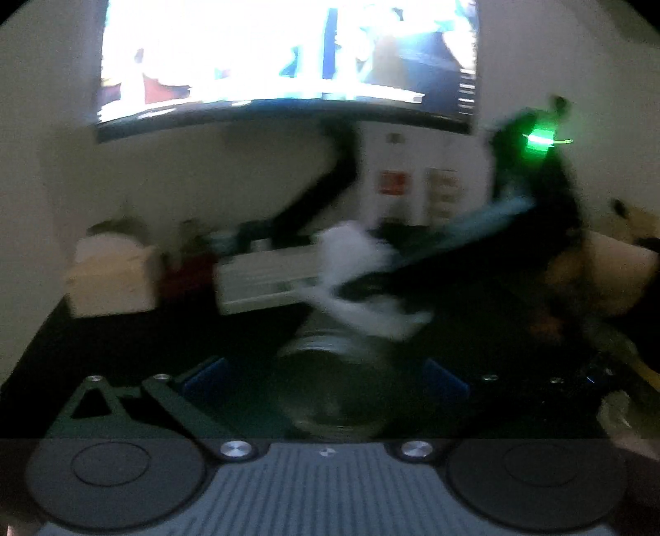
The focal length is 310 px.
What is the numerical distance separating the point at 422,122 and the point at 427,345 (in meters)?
0.362

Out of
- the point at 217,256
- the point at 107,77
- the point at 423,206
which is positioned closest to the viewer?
the point at 107,77

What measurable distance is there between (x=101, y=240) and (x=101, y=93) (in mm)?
231

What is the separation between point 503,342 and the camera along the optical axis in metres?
0.339

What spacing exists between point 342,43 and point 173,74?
0.242 meters

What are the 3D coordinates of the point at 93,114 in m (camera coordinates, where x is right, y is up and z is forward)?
(-0.300, 0.220, 0.267)

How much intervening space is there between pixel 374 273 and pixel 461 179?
78.5 centimetres

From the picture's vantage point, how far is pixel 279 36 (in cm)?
31.5

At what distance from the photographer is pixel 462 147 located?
31.18 inches

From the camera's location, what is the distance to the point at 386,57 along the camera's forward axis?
0.378 metres

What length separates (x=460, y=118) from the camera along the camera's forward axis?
0.468 metres

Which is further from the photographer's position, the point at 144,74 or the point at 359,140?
the point at 359,140

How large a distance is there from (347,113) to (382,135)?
0.345 metres

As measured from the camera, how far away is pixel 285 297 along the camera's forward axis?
0.428 meters

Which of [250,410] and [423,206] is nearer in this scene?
[250,410]

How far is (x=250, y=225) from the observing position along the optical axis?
1.900 feet

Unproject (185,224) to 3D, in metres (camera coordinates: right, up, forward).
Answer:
(-0.305, 0.131, 0.619)

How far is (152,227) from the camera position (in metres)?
0.607

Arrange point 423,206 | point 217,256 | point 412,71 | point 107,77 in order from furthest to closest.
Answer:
1. point 423,206
2. point 217,256
3. point 412,71
4. point 107,77

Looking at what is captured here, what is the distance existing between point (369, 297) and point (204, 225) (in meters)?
0.544

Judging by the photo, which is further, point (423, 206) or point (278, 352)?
point (423, 206)

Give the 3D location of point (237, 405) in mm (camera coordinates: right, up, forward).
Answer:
(-81, -114, 262)

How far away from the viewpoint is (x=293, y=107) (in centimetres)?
36.9
